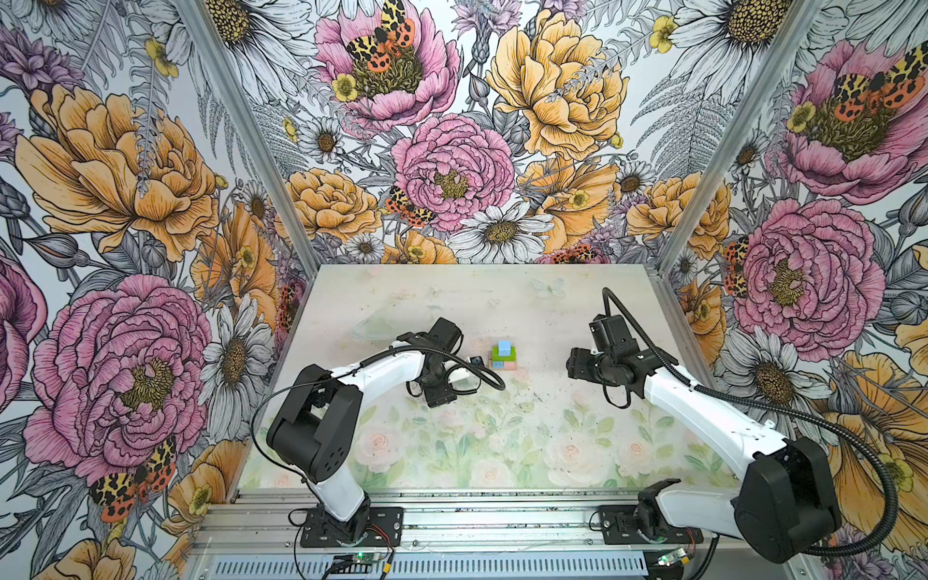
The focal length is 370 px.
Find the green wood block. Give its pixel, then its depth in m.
(495, 356), 0.949 m
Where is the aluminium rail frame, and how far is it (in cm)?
(468, 521), 77.9 cm
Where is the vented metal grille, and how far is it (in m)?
(224, 567), 0.710 m
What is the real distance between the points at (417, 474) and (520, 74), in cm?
93.2
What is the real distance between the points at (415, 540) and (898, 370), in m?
0.895
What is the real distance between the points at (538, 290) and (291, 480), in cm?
82.6
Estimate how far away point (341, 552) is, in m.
0.724
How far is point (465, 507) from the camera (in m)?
0.789
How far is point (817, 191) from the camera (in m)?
0.728
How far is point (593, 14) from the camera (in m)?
0.753
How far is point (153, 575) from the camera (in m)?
0.643
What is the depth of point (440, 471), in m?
0.824
